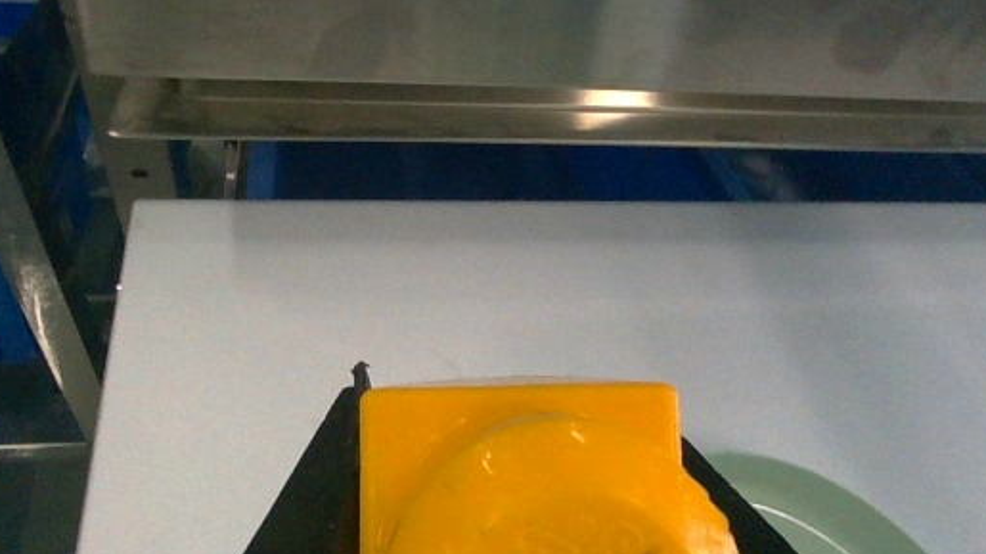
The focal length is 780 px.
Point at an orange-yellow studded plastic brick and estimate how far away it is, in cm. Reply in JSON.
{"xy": [542, 545], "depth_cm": 6.0}
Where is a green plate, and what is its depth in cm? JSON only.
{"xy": [862, 553], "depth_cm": 34.0}
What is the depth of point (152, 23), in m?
0.300
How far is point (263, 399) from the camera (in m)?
0.355
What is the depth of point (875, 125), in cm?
40.3
